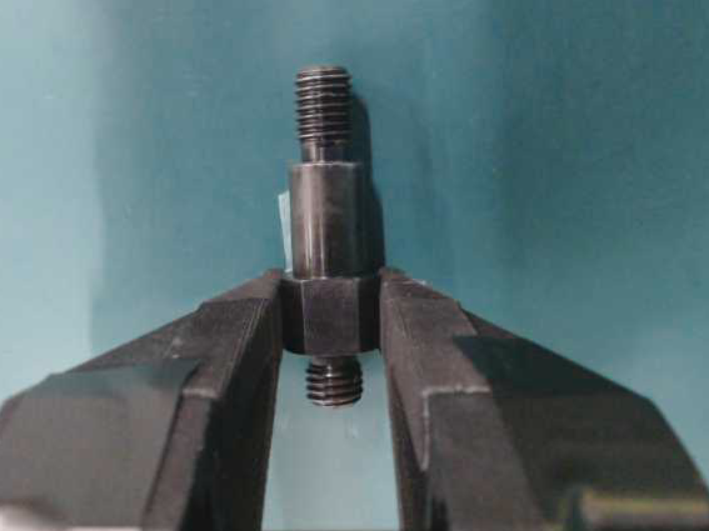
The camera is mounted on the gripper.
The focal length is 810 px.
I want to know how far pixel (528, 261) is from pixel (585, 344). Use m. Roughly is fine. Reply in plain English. Somewhere around 0.02 meters.
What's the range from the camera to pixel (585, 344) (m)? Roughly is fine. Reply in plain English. Approximately 0.17 meters.
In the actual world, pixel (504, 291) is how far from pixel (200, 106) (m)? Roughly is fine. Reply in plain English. The distance is about 0.07 meters.
